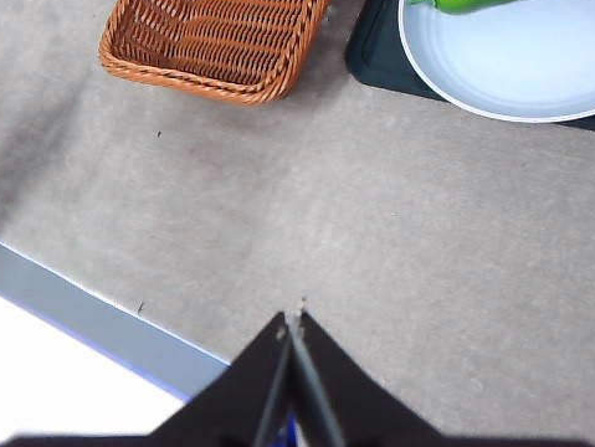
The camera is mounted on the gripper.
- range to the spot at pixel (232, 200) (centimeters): 45.9
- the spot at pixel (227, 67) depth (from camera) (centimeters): 48.3
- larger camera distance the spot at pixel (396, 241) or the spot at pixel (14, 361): spot at pixel (14, 361)
